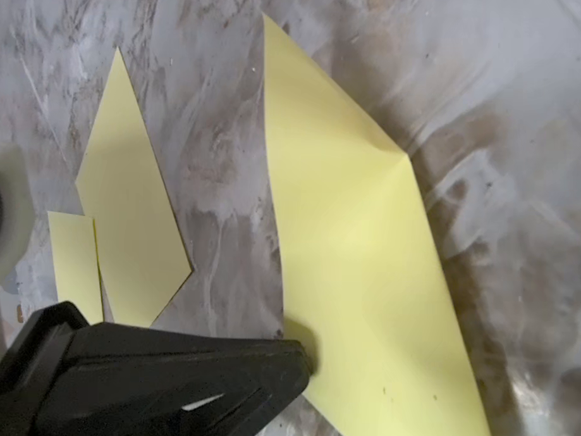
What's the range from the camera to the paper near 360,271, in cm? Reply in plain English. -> The paper near 360,271 sits about 14.0 centimetres away.
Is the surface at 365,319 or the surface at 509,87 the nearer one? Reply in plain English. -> The surface at 509,87 sits closer.
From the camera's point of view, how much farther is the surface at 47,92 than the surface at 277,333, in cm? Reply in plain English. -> It's 25.6 centimetres deeper.
